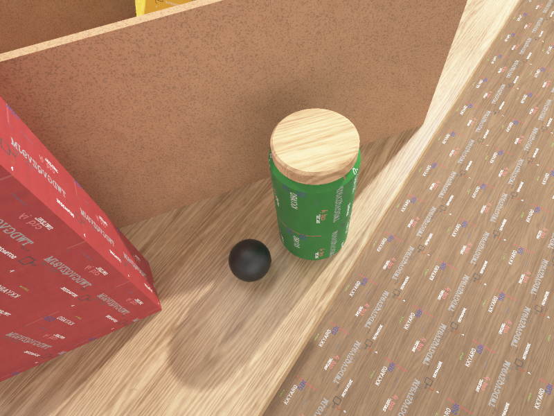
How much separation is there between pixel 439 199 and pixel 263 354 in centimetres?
125.9

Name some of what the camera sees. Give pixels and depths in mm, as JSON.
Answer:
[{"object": "ball", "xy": [249, 260], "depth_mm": 358}, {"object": "jar", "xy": [314, 180], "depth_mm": 277}]

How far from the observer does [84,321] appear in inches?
13.09

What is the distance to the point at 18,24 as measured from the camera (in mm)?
583

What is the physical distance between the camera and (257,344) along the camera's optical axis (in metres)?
0.36

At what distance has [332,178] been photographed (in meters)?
0.28

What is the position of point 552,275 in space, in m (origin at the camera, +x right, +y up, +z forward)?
(0.908, -0.223, 1.246)

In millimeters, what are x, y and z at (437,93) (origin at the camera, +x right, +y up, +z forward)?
(217, 155, 512)

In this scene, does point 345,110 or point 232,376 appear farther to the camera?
point 345,110

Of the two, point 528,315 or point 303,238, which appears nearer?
point 303,238

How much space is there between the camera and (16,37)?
59.6 centimetres

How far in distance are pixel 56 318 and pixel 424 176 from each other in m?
1.42

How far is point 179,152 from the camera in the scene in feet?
1.23

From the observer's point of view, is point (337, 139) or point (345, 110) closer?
point (337, 139)

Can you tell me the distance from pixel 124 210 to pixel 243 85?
0.632 ft

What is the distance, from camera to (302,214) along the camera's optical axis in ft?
1.03

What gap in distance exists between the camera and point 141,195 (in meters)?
0.40

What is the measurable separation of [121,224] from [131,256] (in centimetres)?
9.6
